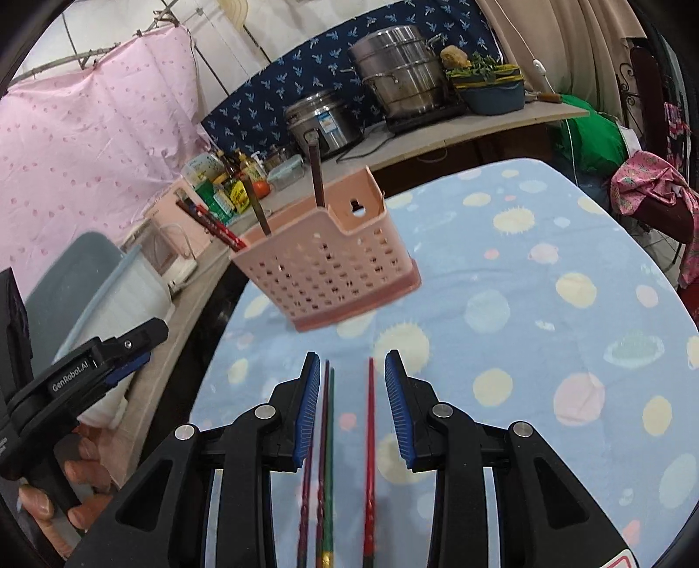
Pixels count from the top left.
Which one's further back, the surface at x=526, y=459 or the surface at x=354, y=249? Use a full sentence. Of the pair the surface at x=526, y=459 and the surface at x=354, y=249, the one farther out is the surface at x=354, y=249.
What distance separates the surface at x=378, y=360 from the camera? Use a full sentence. From the lens, the surface at x=378, y=360 is about 27.8 cm away.
Camera distance of the surface at x=261, y=312? Use a full sentence. From the look of it, the surface at x=261, y=312 is 46.3 cm from the camera.
what is distance of the surface at x=527, y=365 to the camera
Use a full sentence. The surface at x=527, y=365 is at a depth of 19.0 cm.
How far is it from the surface at x=269, y=242 over to the surface at x=354, y=249? Use a full sentence. The distance from the surface at x=269, y=242 to the surface at x=354, y=249 is 8.9 cm.
how far apart the surface at x=527, y=365 and the surface at x=261, y=312
Use a full sentence. The surface at x=527, y=365 and the surface at x=261, y=312 sit about 41.3 cm from each other.
The surface at x=381, y=265 from the surface at x=378, y=360, distance? Use a full sentence. A straight line from the surface at x=381, y=265 to the surface at x=378, y=360 would be 10.3 cm long.
What depth does the camera see the surface at x=269, y=242 at? Use a full sentence. From the viewpoint of this photo, the surface at x=269, y=242 is 27.1 cm away.
